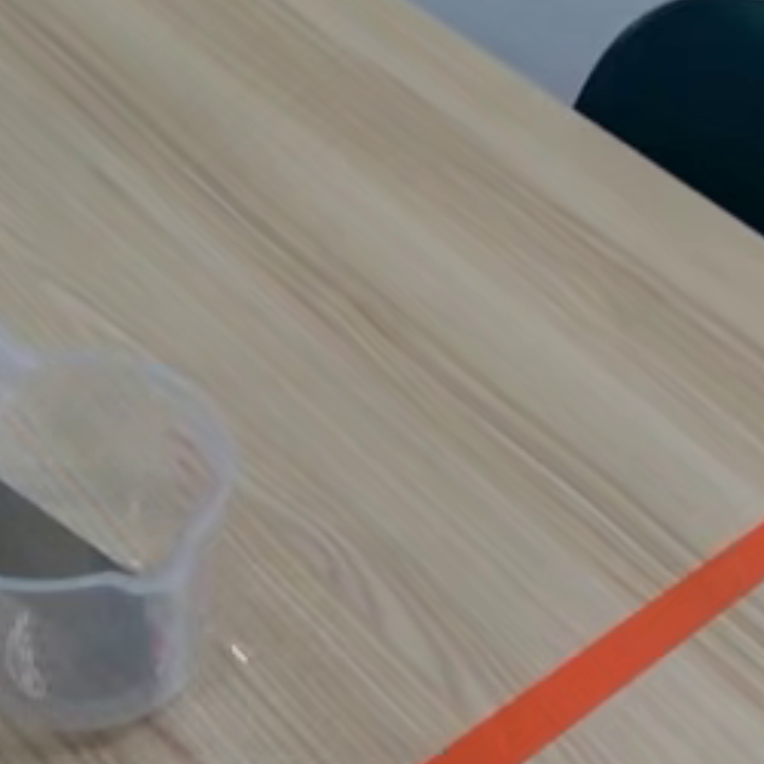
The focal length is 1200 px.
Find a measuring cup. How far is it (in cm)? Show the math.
Position in the image: (102, 435)
Edges: (49, 354), (138, 716)
Apparent span = sqrt((138 - 49)**2 + (716 - 354)**2) = 373 px
Actual span ~ 11.1 cm
Depth = focal length * actual span / apparent span = 1200 * 11.1 / 373 = 35.7 cm
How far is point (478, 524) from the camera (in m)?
0.459
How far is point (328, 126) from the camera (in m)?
0.628
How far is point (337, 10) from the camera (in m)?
0.717
